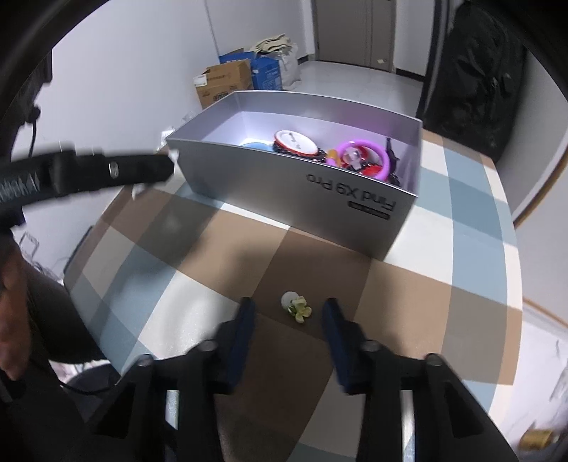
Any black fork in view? No.
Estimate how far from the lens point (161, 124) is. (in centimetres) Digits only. 82
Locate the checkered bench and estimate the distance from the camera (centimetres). (220, 256), 15cm
